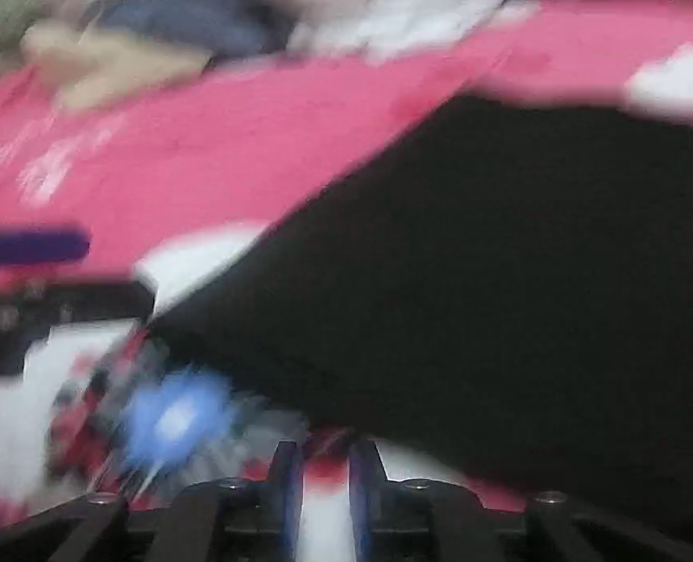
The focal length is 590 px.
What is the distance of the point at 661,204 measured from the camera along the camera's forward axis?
0.266 m

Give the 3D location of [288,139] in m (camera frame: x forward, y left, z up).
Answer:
(0.437, 0.042, 0.105)

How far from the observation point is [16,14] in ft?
2.768

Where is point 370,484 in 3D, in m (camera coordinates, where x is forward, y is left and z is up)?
(0.108, -0.005, -0.038)

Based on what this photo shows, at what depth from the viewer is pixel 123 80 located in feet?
2.008

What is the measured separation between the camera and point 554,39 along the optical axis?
577 millimetres

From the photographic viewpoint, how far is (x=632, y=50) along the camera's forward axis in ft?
1.729

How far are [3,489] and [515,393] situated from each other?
0.214m

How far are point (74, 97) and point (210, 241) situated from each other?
17.25 inches

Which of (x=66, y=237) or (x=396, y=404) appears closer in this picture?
(x=396, y=404)

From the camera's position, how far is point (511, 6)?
0.686 metres

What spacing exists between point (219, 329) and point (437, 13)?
529 millimetres

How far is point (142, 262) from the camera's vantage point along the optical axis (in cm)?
31.8

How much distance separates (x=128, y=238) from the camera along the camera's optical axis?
0.344m

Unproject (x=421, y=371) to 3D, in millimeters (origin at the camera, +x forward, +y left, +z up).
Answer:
(211, -27, -32)

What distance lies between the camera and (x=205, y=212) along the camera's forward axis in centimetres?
35.6

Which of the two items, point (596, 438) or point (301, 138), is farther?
point (301, 138)

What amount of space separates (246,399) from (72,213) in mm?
246

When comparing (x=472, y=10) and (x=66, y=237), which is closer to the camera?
(x=66, y=237)

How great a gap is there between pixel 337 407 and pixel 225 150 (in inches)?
11.17

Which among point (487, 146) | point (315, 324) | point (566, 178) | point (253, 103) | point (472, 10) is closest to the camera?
point (315, 324)

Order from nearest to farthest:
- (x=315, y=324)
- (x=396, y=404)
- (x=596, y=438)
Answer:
(x=596, y=438), (x=396, y=404), (x=315, y=324)

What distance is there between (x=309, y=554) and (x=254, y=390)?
0.238ft
